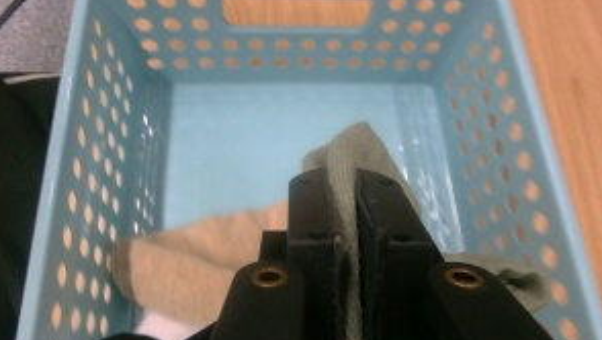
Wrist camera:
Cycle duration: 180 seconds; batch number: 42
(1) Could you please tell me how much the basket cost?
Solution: Can't tell from the photo
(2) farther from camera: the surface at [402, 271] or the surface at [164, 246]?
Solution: The surface at [164, 246]
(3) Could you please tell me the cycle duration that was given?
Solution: The cycle duration given is 180 seconds.
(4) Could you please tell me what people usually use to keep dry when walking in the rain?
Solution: An umbrella or raincoat
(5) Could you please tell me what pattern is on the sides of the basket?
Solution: Rows of round holes
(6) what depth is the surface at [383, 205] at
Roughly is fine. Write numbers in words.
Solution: Nine centimetres
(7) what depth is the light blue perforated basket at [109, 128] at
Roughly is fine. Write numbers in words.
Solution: Twenty-two centimetres
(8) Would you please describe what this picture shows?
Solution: A black gripper holds a grayish-green piece of fabric over a light blue basket with holes, which also contains a beige piece of fabric.
